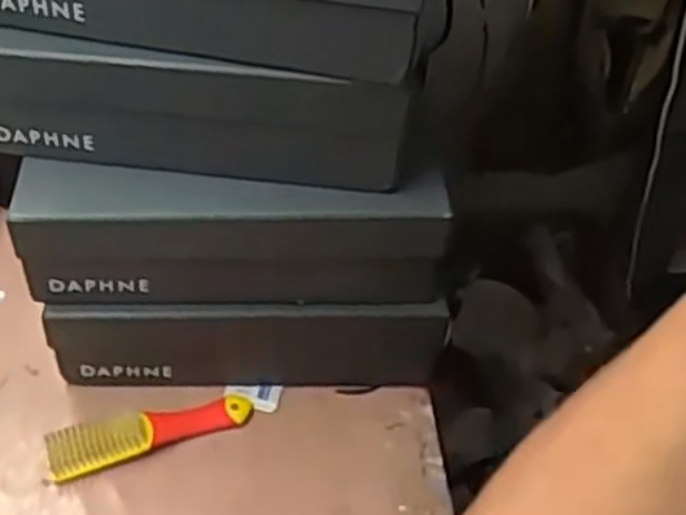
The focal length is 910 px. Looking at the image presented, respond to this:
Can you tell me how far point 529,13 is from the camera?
942mm

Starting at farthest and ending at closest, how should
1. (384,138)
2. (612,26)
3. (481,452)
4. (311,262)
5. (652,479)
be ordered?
1. (481,452)
2. (612,26)
3. (311,262)
4. (384,138)
5. (652,479)

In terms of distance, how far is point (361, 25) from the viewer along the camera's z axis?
0.515 m

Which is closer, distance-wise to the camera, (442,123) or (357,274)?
(357,274)

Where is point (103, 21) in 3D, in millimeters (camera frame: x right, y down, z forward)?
(-150, -148, 547)

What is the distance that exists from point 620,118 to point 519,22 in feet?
0.718

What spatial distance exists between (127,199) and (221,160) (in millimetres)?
69

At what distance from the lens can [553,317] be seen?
119.8 centimetres

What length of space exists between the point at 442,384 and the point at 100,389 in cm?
52.7

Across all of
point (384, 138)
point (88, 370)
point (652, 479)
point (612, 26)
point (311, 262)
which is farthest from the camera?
point (612, 26)

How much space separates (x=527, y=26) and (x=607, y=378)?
62.1 centimetres

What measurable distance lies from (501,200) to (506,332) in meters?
0.170

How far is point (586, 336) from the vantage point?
1191mm

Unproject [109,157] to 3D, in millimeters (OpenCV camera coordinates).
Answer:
(-162, -69, 615)

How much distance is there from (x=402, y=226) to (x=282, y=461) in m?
0.208

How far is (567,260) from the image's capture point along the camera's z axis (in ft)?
4.439

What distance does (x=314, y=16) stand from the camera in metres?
0.514

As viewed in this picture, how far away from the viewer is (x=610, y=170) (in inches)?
46.45

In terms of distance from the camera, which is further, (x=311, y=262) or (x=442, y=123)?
(x=442, y=123)

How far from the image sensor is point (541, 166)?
1156 millimetres

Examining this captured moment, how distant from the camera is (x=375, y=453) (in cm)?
70.4

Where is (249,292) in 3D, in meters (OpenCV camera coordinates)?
(-0.068, 0.025, 0.662)
